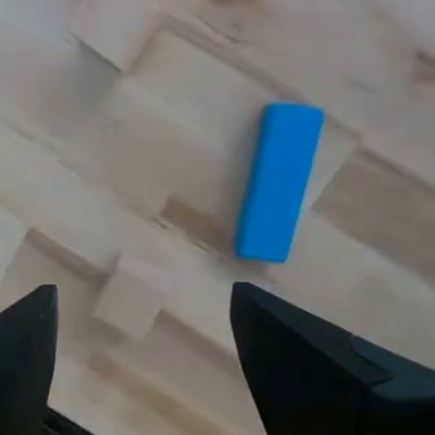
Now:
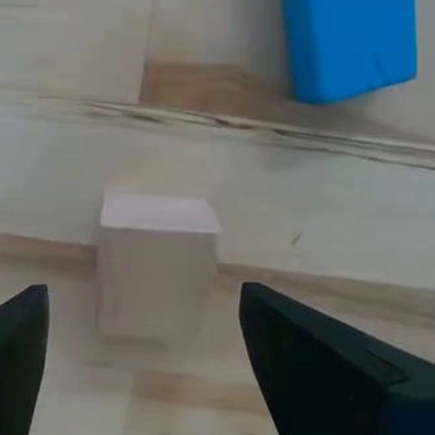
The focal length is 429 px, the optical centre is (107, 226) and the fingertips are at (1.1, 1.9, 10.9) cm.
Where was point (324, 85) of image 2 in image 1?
[245, 245]
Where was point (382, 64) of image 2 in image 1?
[273, 250]
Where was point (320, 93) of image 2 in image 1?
[242, 249]
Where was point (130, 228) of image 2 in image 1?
[128, 273]
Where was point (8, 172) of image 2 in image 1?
[80, 218]
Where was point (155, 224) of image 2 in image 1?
[140, 275]
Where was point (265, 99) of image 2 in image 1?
[219, 241]
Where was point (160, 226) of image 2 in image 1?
[142, 278]
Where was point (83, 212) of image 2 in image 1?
[108, 254]
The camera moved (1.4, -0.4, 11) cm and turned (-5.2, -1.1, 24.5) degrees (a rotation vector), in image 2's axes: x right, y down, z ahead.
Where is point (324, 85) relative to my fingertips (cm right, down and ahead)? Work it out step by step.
In image 1: (245, 245)
Lens distortion: small
Corrected for the turn = (245, 245) rotated by (5.2, 1.1, -24.5) degrees = (242, 146)
Shift in x = 242 - 324 = -82 px
Pixels from centre = 242 - 107 = 135 px
Depth = (focal length * move right - pixels from centre * move ahead) / shift = (429 * 1.4 - 135 * 11) / (-82) = (600.6 - 1485) / (-82) = -884.4 / (-82) = 10.8 cm
Right of the camera = (x - centre x) * depth / focal length = (324 - 107) * 10.8 / 429 = 5.5 cm
Down from the camera = (y - centre y) * depth / focal length = (85 - 226) * 10.8 / 429 = -3.5 cm
Offset = (right, down, depth) - fingertips = (5.5, -3.5, 10.8) - (1.1, 1.9, 10.9) = (4.4, -5.4, -0.1) cm
Between the fingers? no
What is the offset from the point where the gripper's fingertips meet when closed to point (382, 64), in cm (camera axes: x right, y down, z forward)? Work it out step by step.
In image 1: (273, 250)
Lens distortion: small
Corrected for the turn = (273, 250) rotated by (5.2, 1.1, -24.5) degrees = (270, 138)
Shift in x = 270 - 382 = -112 px
Pixels from centre = 270 - 107 = 163 px
Depth = (focal length * move right - pixels from centre * move ahead) / shift = (429 * 1.4 - 163 * 11) / (-112) = (600.6 - 1793) / (-112) = -1192.4 / (-112) = 10.6 cm
Right of the camera = (x - centre x) * depth / focal length = (382 - 107) * 10.6 / 429 = 6.8 cm
Down from the camera = (y - centre y) * depth / focal length = (64 - 226) * 10.6 / 429 = -4.0 cm
Offset = (right, down, depth) - fingertips = (6.8, -4.0, 10.6) - (1.1, 1.9, 10.9) = (5.7, -5.9, -0.3) cm
Between the fingers? no
